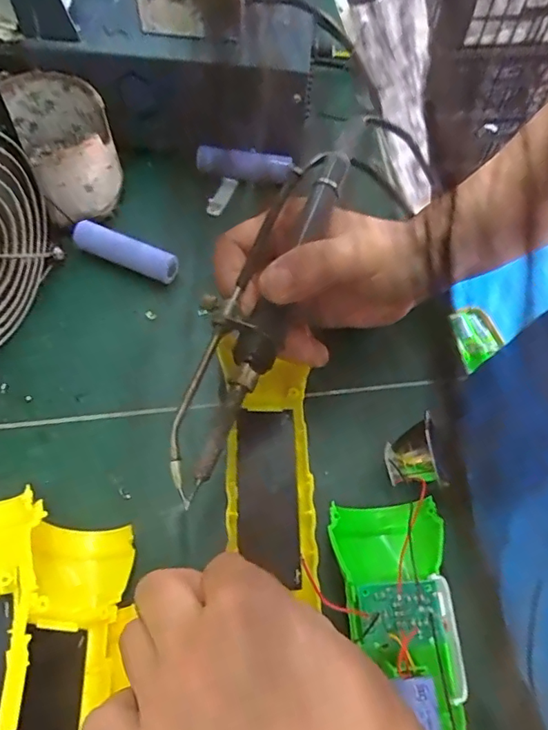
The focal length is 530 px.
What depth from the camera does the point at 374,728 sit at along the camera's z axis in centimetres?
13.3

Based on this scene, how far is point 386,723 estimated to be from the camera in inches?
5.30

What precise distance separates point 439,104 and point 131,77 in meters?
1.033

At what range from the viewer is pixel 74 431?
0.279m

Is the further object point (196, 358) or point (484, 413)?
point (196, 358)

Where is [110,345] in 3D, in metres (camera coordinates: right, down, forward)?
(-0.097, -0.011, 0.315)

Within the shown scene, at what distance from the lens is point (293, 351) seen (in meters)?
0.255

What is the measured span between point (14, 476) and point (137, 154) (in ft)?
0.800

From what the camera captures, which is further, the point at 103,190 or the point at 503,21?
the point at 503,21

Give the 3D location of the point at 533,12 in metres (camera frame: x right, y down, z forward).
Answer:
(0.500, -0.676, 1.078)

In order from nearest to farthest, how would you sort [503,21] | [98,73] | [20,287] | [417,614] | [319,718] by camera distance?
[319,718]
[417,614]
[20,287]
[98,73]
[503,21]

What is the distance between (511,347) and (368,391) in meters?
0.110

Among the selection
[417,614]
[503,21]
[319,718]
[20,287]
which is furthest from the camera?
[503,21]

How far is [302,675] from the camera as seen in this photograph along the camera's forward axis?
0.472 ft

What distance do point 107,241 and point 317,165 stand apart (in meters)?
0.139

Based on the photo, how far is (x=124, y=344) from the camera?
1.041 ft

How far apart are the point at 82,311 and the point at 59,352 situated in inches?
1.15

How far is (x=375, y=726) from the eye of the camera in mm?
134

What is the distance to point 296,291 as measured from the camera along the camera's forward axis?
238 millimetres

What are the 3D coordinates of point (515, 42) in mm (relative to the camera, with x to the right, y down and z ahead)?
(486, -644, 1120)

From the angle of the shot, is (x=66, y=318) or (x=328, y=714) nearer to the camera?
(x=328, y=714)

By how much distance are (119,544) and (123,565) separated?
0.011m

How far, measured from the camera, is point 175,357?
31.2 centimetres
